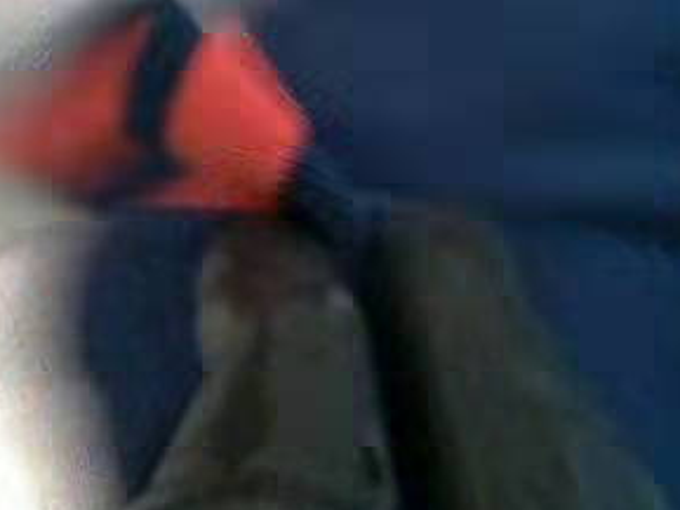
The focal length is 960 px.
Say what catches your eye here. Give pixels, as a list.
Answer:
- blue cloth (558, 64)

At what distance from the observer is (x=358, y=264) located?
84 millimetres

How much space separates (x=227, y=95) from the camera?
97mm

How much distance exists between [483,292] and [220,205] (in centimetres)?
2.8

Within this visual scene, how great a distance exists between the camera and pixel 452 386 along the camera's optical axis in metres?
0.067

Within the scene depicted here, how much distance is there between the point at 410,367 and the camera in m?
0.069

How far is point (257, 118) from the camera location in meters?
0.096

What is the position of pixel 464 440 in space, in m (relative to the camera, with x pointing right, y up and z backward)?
(0.008, -0.012, -0.063)

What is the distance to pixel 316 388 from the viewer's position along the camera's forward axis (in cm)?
6.5

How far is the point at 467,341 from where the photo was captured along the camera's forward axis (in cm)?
7.0

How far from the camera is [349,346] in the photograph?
7.1cm

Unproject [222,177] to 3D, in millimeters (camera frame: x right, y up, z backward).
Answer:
(-12, 8, -92)
